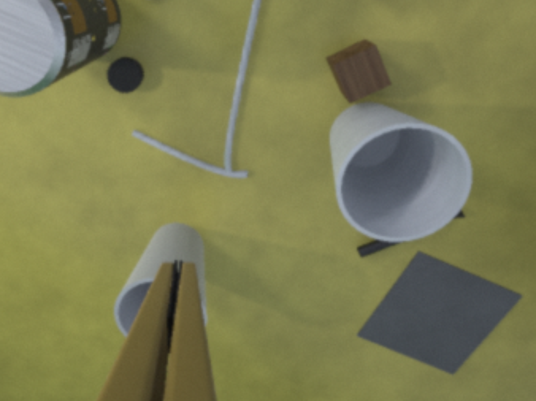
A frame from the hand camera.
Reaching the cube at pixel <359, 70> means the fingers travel 0.112 m right, 0.018 m up and 0.205 m forward.
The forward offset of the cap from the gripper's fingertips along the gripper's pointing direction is 0.234 m.
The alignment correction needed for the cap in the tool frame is 0.059 m left and 0.008 m up.
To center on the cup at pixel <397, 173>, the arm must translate right.
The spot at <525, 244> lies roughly 0.386 m from the fingertips.
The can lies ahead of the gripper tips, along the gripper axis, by 0.126 m.
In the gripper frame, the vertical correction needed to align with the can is 0.056 m up.
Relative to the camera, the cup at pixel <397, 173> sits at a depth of 0.341 m.
